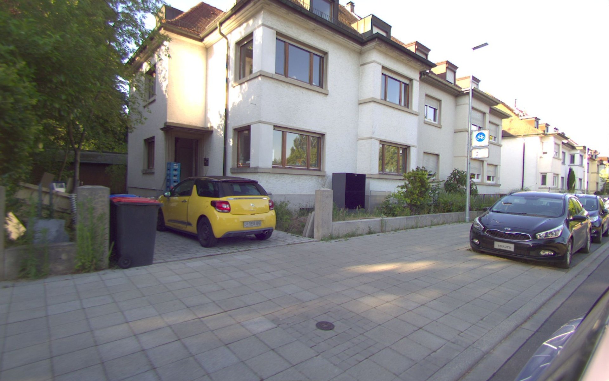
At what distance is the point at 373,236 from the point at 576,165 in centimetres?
4734

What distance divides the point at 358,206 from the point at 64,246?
9.14 m

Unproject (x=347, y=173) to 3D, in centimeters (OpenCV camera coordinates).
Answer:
(172, -46, 1142)

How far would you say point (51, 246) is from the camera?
438 cm

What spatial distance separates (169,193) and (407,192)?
26.3 feet

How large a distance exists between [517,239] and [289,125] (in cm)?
724

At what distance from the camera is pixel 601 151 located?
210 feet

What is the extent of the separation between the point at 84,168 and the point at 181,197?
54.6 ft

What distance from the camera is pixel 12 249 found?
4.13 metres

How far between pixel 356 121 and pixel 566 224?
8.31 metres

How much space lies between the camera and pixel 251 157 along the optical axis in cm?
1042

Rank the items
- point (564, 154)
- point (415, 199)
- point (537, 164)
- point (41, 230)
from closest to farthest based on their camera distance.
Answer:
1. point (41, 230)
2. point (415, 199)
3. point (537, 164)
4. point (564, 154)

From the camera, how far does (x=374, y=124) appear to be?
12783 mm

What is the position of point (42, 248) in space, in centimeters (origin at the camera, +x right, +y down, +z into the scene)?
(-353, 81, 431)

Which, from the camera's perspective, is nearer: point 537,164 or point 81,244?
point 81,244

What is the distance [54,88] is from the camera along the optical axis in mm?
5992

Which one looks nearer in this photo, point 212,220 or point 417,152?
point 212,220

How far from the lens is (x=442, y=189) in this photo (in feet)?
59.2

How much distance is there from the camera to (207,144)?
516 inches

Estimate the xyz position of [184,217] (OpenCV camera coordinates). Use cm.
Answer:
(-267, 67, 722)

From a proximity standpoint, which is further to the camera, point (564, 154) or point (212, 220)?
point (564, 154)

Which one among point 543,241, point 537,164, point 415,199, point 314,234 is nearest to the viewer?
point 543,241

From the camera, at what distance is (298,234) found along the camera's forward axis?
8106 millimetres
